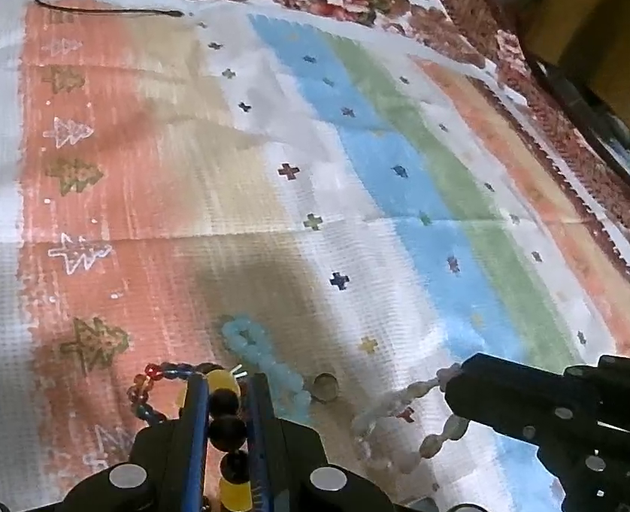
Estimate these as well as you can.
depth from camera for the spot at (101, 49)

423 mm

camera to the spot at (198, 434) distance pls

87 mm

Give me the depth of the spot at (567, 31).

1038 mm

